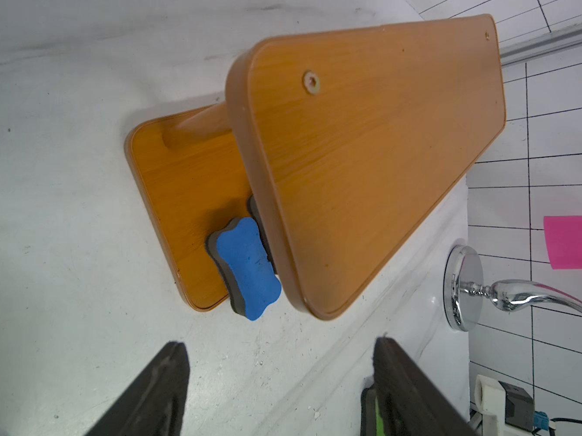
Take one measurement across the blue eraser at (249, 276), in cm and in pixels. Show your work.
Physical size ≈ 6.9 cm
Edge pixels: (227, 225), (264, 310)
Apparent size = √((264 - 227)² + (310 - 225)²) = 93 px
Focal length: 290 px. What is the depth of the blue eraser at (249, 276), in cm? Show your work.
Depth = focal length · physical size / apparent size = 290 · 6.9 / 93 = 21.5 cm
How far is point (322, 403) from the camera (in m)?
0.311
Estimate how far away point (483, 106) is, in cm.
23.2
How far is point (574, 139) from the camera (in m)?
0.554
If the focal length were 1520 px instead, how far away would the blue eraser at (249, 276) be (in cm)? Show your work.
Depth = focal length · physical size / apparent size = 1520 · 6.9 / 93 = 112.8 cm
